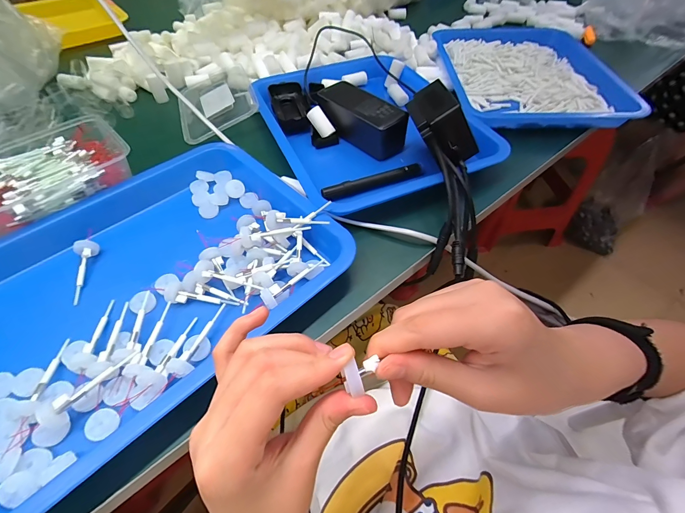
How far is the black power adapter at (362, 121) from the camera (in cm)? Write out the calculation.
Edges: (316, 98), (405, 142)
Real size ≈ 13.4 cm
Apparent size = √((405 - 316)² + (142 - 98)²) = 99 px
Focal length ≈ 320 px
Distance = focal length × real size / apparent size = 320 × 13.4 / 99 = 43.3 cm
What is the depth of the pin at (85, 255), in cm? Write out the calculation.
Edges: (76, 241), (77, 305)
Real size ≈ 6.2 cm
Apparent size = √((77 - 76)² + (305 - 241)²) = 64 px
Distance = focal length × real size / apparent size = 320 × 6.2 / 64 = 31.0 cm
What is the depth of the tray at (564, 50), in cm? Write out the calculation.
Edges: (462, 107), (648, 104)
Real size ≈ 30.9 cm
Apparent size = √((648 - 462)² + (107 - 104)²) = 186 px
Distance = focal length × real size / apparent size = 320 × 30.9 / 186 = 53.2 cm
